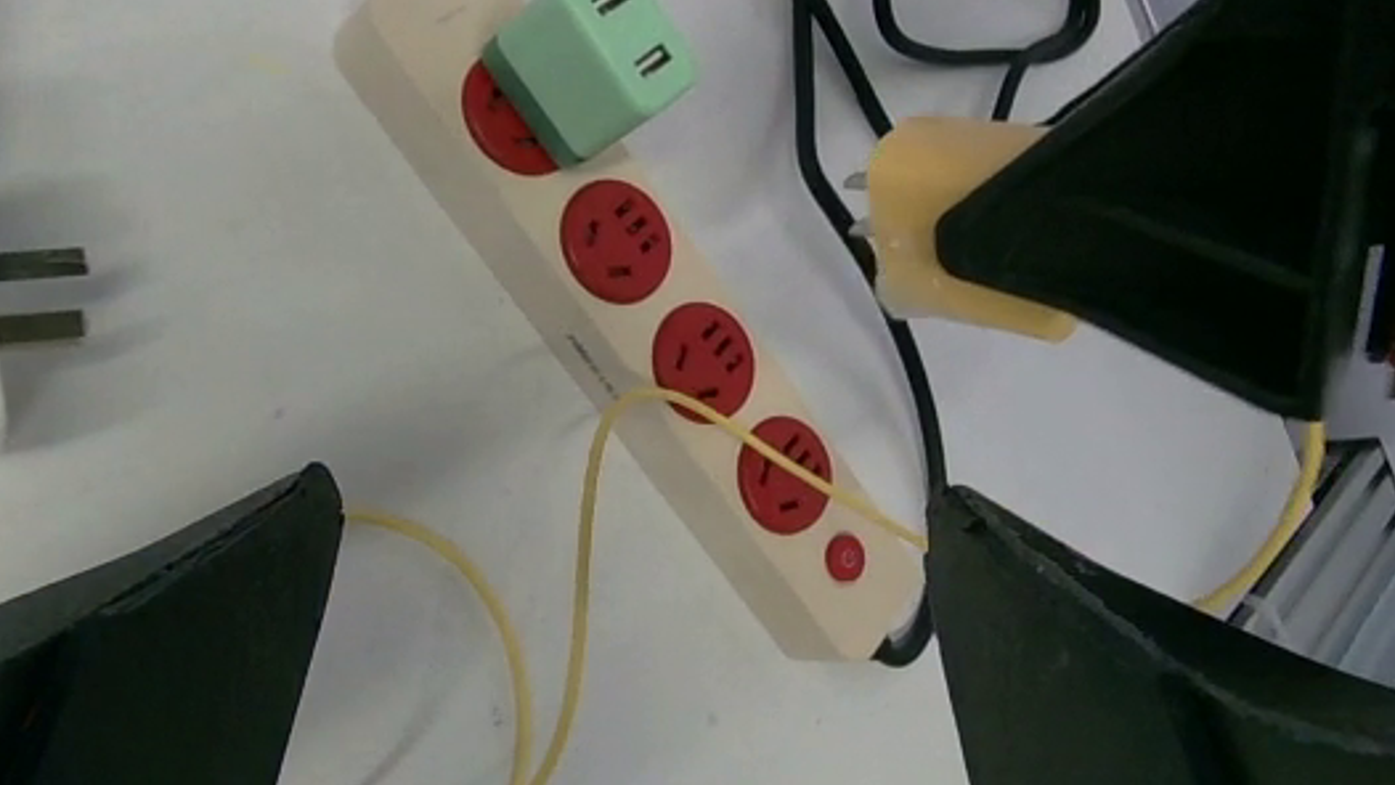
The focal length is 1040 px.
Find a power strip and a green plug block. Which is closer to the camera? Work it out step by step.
Power strip: pixel (624, 298), depth: about 29.9 cm
Green plug block: pixel (587, 59), depth: about 25.4 cm
Depths: 25.4 < 29.9
Closer to the camera: green plug block
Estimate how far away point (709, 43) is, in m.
0.371
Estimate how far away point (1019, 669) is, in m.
0.109
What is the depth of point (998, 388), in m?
0.434
